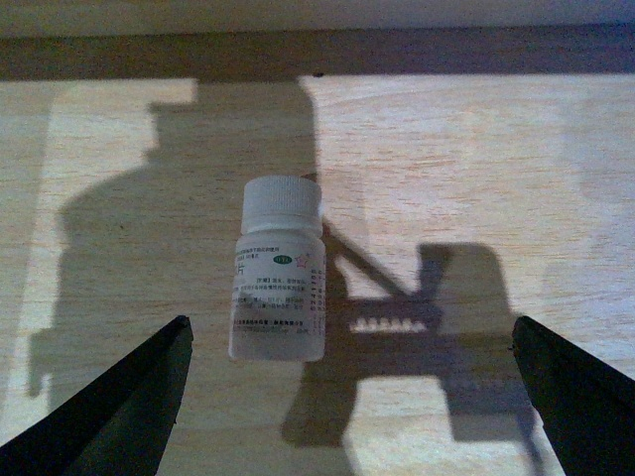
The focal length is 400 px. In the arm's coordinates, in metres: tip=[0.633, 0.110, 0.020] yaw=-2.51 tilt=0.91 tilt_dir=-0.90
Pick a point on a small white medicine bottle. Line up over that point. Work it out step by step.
Small white medicine bottle: pixel (279, 273)
Going straight down, the gripper lands at: (345, 350)
Offset right in the image ~ -0.020 m
Offset up in the image ~ 0.018 m
Image right, in the arm's axes = (cos(yaw), sin(yaw)) = (cos(-2.51), sin(-2.51)) = (-0.807, -0.590)
Image up, in the arm's axes = (-sin(yaw), cos(yaw)) = (0.590, -0.807)
Move = offset right * image right + offset up * image up = -0.020 * (-0.807, -0.590) + 0.018 * (0.590, -0.807) = (0.027, -0.003) m
Goal = tip + move = (0.633, 0.110) + (0.027, -0.003) = (0.660, 0.107) m
Length of the move = sqrt(0.027**2 + (-0.003)**2) = 0.027 m
Lined up to begin with (within 0.02 m)? 0.027 >= 0.02, so no
